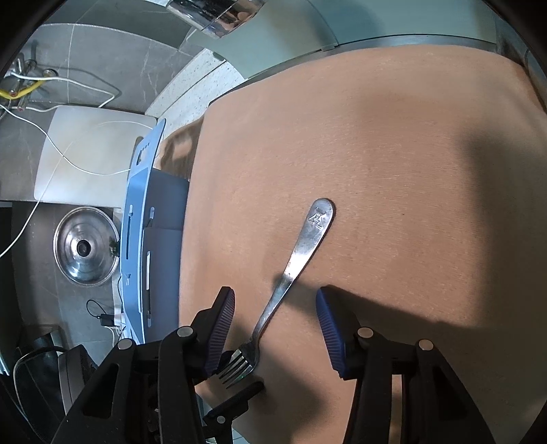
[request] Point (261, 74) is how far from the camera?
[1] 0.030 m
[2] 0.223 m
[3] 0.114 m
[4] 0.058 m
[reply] [2]
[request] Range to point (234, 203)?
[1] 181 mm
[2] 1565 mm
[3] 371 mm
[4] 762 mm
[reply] [1]
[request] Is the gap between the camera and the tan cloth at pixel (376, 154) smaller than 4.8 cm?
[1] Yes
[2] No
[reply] [2]
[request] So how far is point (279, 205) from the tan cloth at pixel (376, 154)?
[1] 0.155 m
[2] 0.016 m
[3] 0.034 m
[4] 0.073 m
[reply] [4]
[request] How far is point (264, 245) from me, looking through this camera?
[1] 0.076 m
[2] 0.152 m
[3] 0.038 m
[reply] [2]
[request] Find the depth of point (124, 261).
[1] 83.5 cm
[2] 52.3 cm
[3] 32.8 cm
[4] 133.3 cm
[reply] [3]
